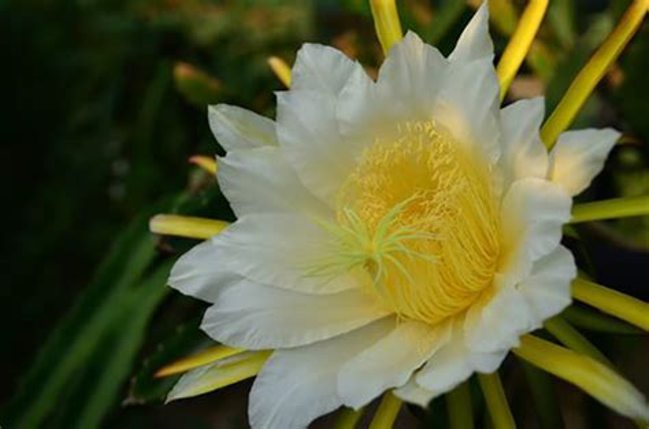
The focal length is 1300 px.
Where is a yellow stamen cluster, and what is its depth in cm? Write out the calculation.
Position in the image: (419, 222)
Edge pixels: (401, 124), (438, 321)
Apparent size = √((438 - 401)² + (321 - 124)²) = 200 px
True size ≈ 10.4 cm
Depth = focal length × true size / apparent size = 1300 × 10.4 / 200 = 67.6 cm
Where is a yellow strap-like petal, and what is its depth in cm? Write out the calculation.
Position in the image: (219, 374)
Edge pixels: (167, 396), (270, 354)
Apparent size = √((270 - 167)² + (396 - 354)²) = 111 px
True size ≈ 5.7 cm
Depth = focal length × true size / apparent size = 1300 × 5.7 / 111 = 66.8 cm
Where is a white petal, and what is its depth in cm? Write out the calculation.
Position in the image: (285, 315)
Edge pixels: (203, 320), (386, 311)
Apparent size = √((386 - 203)² + (320 - 311)²) = 183 px
True size ≈ 9.4 cm
Depth = focal length × true size / apparent size = 1300 × 9.4 / 183 = 66.8 cm
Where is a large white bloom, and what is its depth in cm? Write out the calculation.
Position in the image: (385, 229)
Edge pixels: (229, 344), (541, 106)
Apparent size = √((541 - 229)² + (344 - 106)²) = 392 px
True size ≈ 20.1 cm
Depth = focal length × true size / apparent size = 1300 × 20.1 / 392 = 66.7 cm
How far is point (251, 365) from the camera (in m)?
0.671
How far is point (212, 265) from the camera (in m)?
0.680
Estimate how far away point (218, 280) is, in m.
0.680
